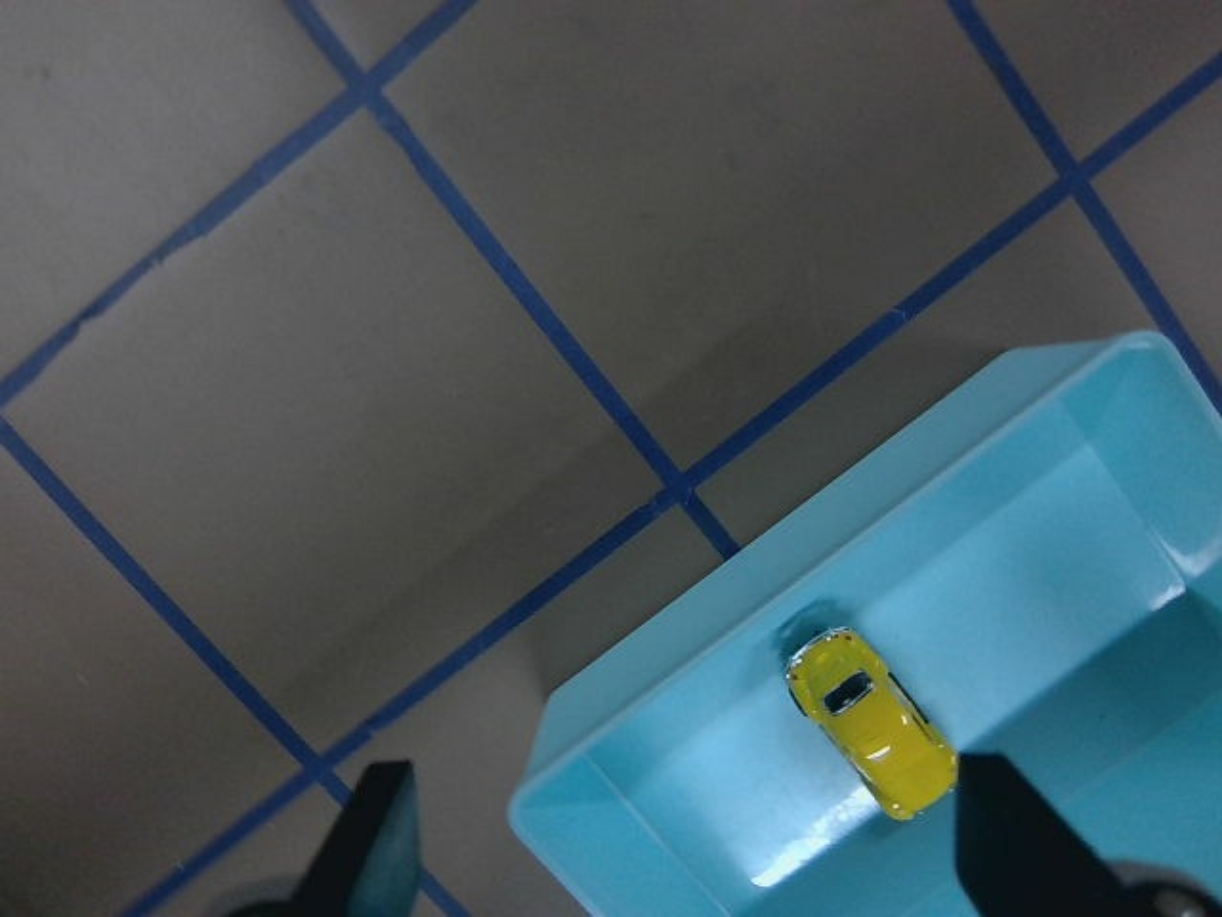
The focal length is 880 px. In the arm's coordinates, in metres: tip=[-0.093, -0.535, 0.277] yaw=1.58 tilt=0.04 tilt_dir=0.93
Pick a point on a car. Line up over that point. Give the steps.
Car: pixel (842, 682)
Spot straight below the gripper: (621, 506)
Offset right in the image ≈ 0.105 m
Offset up in the image ≈ -0.083 m
Image right, in the arm's axes = (cos(yaw), sin(yaw)) = (cos(1.58), sin(1.58)) = (-0.009, 1.000)
Image up, in the arm's axes = (-sin(yaw), cos(yaw)) = (-1.000, -0.009)
Move = offset right · image right + offset up · image up = 0.105 · (-0.009, 1.000) + (-0.083) · (-1.000, -0.009) = (0.082, 0.106) m
Target = tip + move = (-0.093, -0.535) + (0.082, 0.106) = (-0.011, -0.429) m
Distance to move = √(0.082² + 0.106²) = 0.134 m
Lined up to begin with (within 0.02 m)? 0.134 ≥ 0.02, so no
